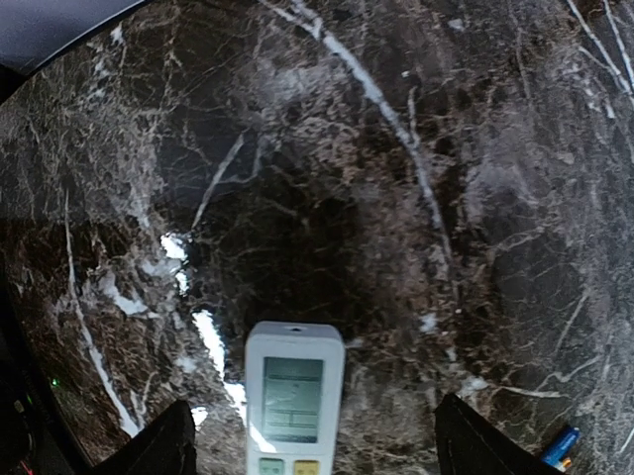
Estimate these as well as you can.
Input: From where this photo was taken, how far away is pixel (589, 174)? Answer in cm.
Output: 13.2
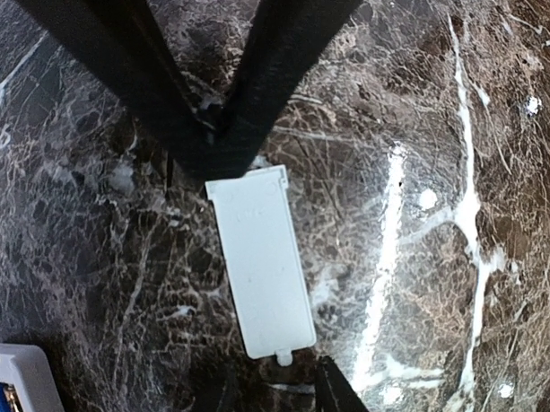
Input: From where this photo was taken, how far away is pixel (311, 135)? Answer in cm.
Output: 10.6
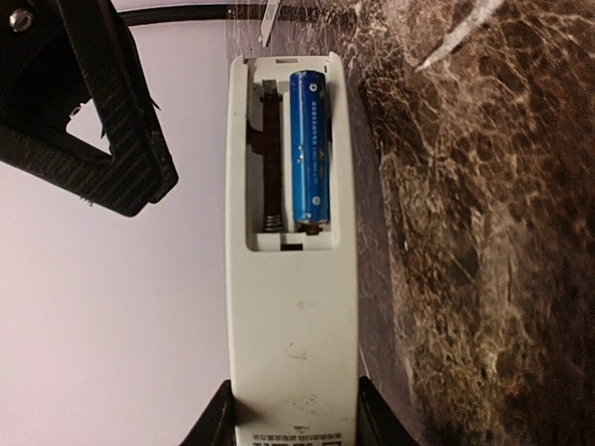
Input: From where this photo was taken, how far away is pixel (349, 421)? Answer in cm.
Output: 7.7
